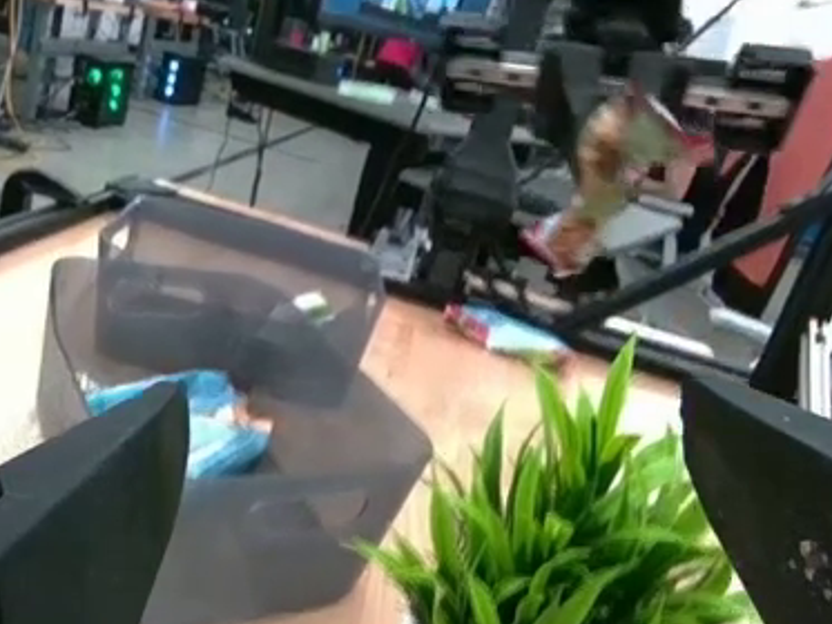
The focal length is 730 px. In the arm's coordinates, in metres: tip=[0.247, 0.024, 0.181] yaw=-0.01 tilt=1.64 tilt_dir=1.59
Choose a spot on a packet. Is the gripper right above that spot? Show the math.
Packet: at (636, 139)
Going straight down, the gripper lands: below the picture
Offset right in the picture ≈ 0.104 m
Offset up in the picture ≈ 0.234 m
Picture right, in the arm's axes = (cos(yaw), sin(yaw)) = (cos(-0.01), sin(-0.01)) = (1.000, -0.010)
Picture up, in the arm's axes = (-sin(yaw), cos(yaw)) = (0.010, 1.000)
Move = offset right × picture right + offset up × picture up = 0.104 × (1.000, -0.010) + 0.234 × (0.010, 1.000) = (0.106, 0.233) m
New position = tip + move = (0.247, 0.024) + (0.106, 0.233) = (0.353, 0.257) m
Length of the move = √(0.106² + 0.233²) = 0.256 m
Lined up (within 0.02 m)? 0.256 ≥ 0.02, so no
